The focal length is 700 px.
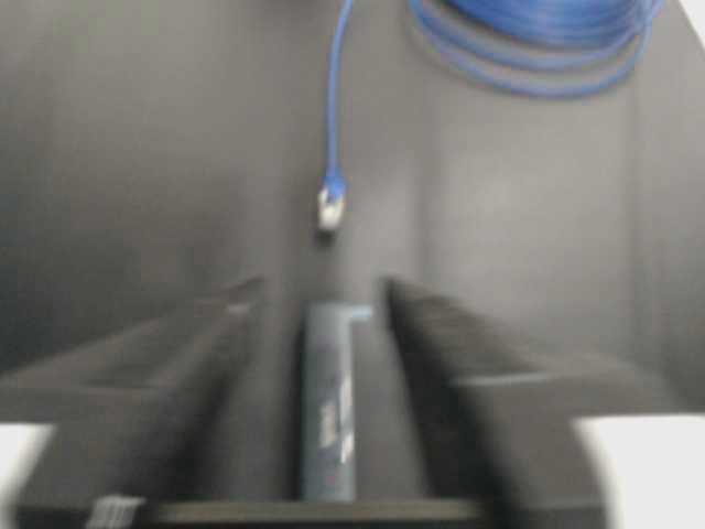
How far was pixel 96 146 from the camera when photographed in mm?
237

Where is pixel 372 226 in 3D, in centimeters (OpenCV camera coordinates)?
(1.1, -1.1, 23.8)

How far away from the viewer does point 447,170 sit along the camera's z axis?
0.827 feet

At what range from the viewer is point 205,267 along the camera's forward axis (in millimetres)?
224

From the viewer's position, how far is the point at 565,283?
0.783 ft

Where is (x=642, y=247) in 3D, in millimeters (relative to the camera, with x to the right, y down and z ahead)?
(108, -4, 249)

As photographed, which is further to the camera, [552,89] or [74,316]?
[552,89]

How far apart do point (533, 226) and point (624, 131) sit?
0.06 metres

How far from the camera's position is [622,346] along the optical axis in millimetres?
231

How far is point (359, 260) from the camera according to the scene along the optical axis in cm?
23.2

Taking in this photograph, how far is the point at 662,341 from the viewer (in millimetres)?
234

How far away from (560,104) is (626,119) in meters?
0.03

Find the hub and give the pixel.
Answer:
[328,408]

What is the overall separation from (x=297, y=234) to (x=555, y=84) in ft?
0.40

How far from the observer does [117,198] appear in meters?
0.23

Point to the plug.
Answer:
(328, 204)
